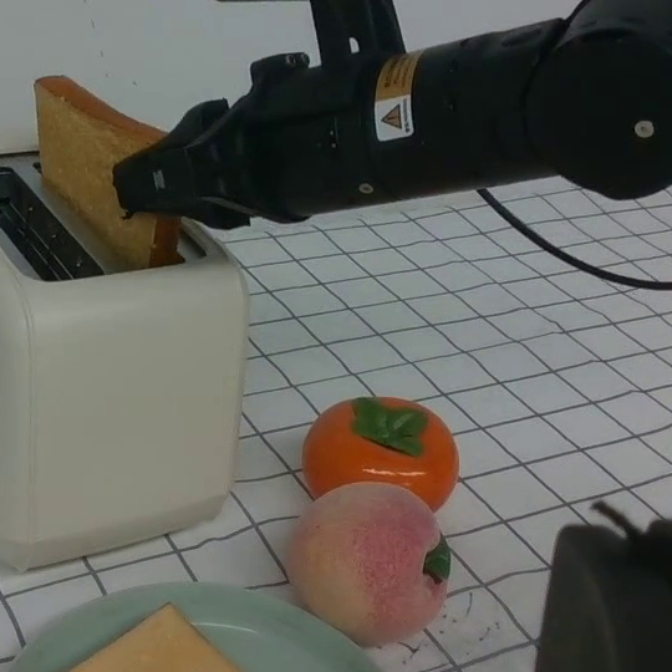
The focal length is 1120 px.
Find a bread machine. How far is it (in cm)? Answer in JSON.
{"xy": [69, 357], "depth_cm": 47.8}
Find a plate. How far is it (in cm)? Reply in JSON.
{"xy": [296, 656], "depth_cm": 51.8}
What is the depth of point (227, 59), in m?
0.822
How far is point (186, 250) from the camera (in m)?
0.528
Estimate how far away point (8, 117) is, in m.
0.773
